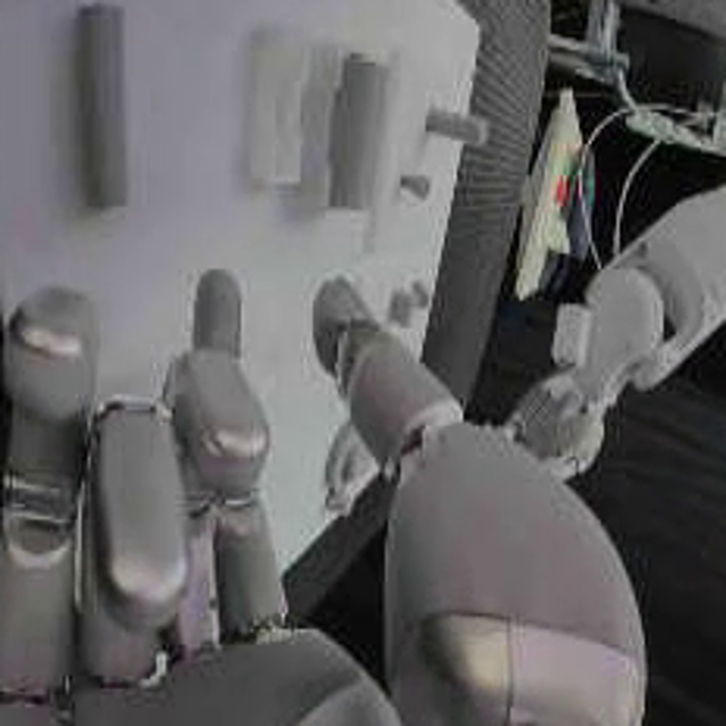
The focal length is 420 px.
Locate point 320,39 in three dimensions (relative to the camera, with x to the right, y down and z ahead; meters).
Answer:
(-0.017, -0.129, 0.185)

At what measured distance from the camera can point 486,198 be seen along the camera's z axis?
504mm

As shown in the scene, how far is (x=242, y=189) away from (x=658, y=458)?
6.428 ft

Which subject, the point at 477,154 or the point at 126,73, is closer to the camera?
the point at 126,73

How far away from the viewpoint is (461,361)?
24.87 inches

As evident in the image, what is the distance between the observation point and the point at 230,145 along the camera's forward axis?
0.162 m

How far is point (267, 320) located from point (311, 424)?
9.5cm

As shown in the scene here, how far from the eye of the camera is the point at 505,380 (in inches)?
71.15

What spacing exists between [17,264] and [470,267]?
19.55 inches

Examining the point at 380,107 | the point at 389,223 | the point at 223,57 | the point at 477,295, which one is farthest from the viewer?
the point at 477,295

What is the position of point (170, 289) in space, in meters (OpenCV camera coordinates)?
(-0.079, -0.025, 0.159)

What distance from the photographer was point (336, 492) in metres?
0.353

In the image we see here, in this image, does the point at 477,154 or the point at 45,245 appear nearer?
the point at 45,245

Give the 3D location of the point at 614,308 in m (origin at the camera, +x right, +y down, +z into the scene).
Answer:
(0.261, -0.047, 0.396)

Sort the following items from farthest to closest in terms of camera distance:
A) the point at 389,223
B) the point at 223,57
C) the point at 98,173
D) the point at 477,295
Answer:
the point at 477,295 > the point at 389,223 > the point at 223,57 > the point at 98,173

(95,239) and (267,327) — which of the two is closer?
(95,239)

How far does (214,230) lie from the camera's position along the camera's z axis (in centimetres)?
17.0

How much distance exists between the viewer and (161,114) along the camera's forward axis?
130 millimetres

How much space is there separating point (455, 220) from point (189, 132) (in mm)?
334

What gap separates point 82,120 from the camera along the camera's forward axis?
4.21 inches

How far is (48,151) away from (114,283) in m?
0.047

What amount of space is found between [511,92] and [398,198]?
11.83 inches

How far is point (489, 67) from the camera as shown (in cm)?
39.3
